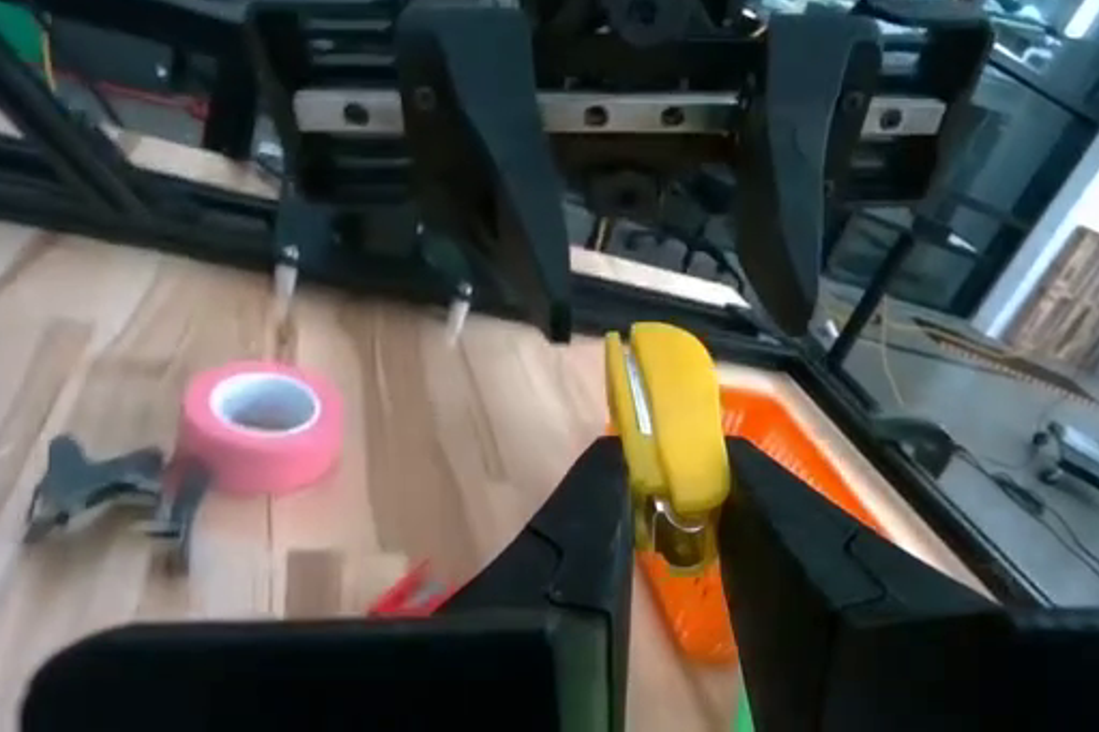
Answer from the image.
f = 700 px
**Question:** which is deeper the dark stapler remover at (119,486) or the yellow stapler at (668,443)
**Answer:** the dark stapler remover

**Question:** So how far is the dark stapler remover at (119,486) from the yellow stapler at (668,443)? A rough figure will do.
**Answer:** about 9 in

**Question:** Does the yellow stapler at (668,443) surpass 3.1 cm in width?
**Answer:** no

